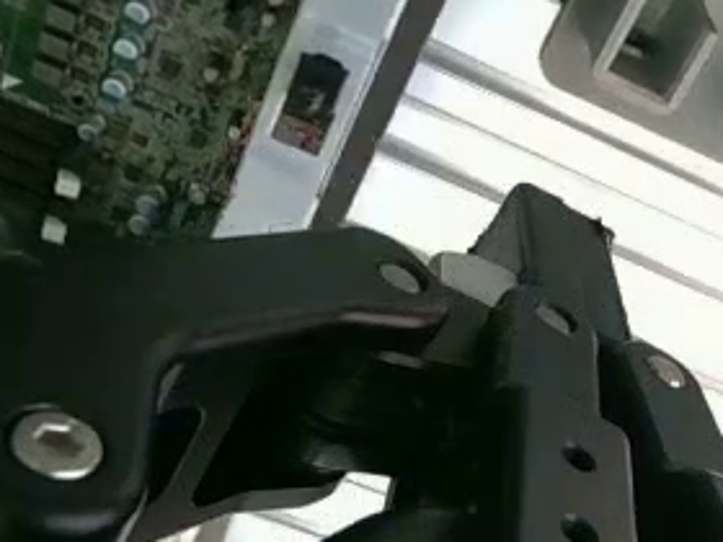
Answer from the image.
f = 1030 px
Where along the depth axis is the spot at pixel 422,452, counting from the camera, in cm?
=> 11.6 cm from the camera.
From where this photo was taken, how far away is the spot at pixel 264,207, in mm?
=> The depth is 209 mm.
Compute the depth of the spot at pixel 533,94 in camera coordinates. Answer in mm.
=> It's about 365 mm away.
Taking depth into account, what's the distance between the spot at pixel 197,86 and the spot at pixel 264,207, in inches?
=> 6.5 in
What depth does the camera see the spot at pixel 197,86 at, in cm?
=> Around 36.1 cm.
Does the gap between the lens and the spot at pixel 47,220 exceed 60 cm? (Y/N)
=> N
